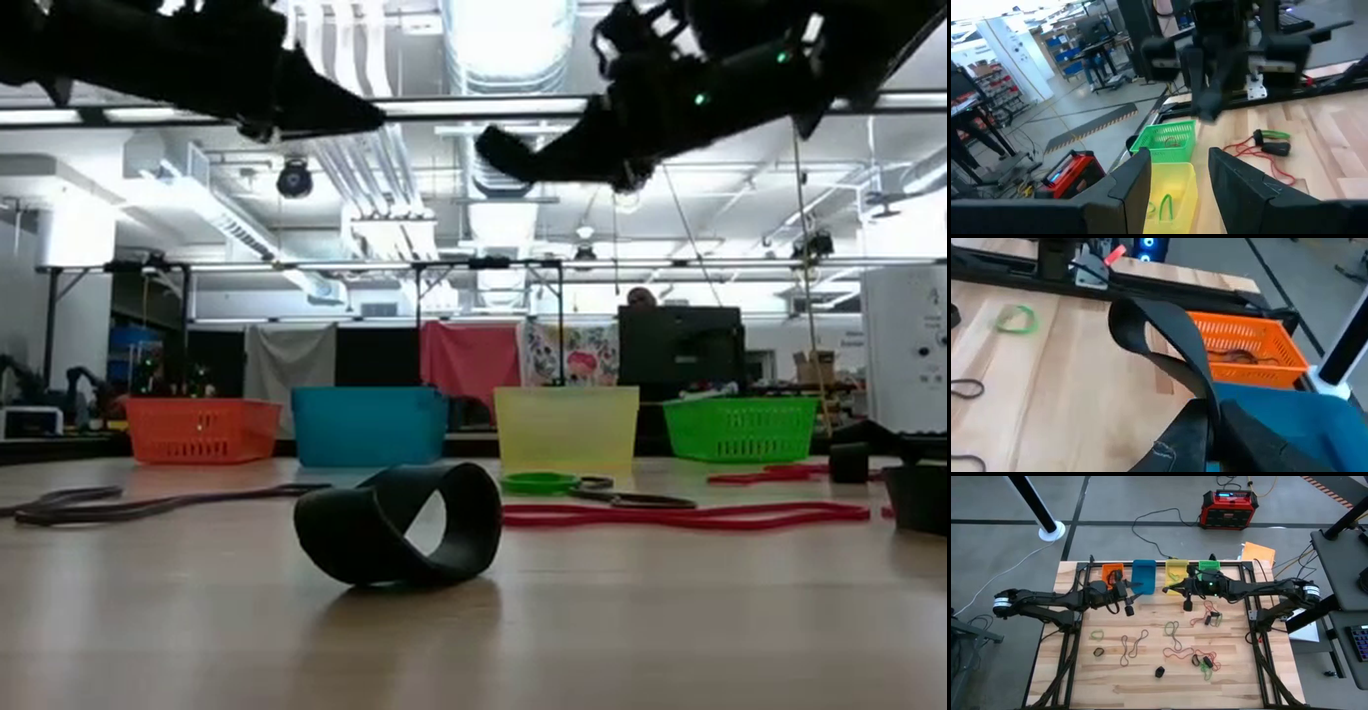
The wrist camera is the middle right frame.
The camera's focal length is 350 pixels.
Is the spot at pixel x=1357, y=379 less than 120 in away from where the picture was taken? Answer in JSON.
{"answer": true}
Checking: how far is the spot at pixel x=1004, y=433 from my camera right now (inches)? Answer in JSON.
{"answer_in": 13.7}
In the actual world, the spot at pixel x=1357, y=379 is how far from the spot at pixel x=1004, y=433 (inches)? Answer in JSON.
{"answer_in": 86.5}
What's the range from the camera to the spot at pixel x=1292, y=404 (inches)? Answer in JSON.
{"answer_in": 15.3}
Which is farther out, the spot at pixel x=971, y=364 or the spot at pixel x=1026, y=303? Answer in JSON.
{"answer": "spot at pixel x=1026, y=303"}
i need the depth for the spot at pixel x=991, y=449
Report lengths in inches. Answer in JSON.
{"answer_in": 13.0}
